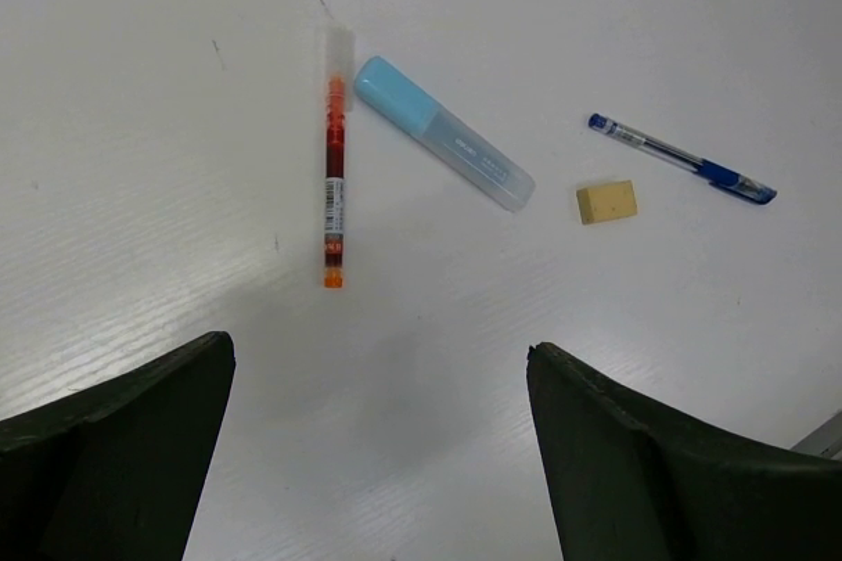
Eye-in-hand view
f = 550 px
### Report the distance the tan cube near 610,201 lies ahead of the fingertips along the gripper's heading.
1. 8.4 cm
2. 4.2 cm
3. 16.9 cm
3

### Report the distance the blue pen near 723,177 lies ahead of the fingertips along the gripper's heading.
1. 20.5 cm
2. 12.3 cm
1

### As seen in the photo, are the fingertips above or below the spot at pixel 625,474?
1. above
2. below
1

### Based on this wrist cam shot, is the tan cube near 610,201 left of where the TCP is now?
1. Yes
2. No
2

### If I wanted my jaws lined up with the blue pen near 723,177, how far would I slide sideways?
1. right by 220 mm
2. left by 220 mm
1

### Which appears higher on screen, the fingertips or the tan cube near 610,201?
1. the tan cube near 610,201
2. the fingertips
1

